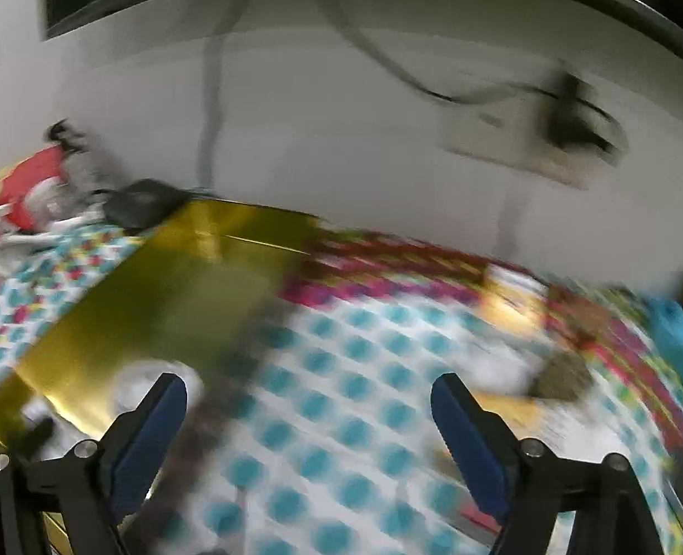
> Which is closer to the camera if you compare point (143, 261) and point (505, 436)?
Point (505, 436)
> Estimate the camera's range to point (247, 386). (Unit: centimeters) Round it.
Roughly 24cm
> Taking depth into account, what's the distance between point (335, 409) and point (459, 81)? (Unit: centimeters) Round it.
Roughly 32cm
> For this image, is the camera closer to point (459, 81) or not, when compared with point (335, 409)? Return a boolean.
False
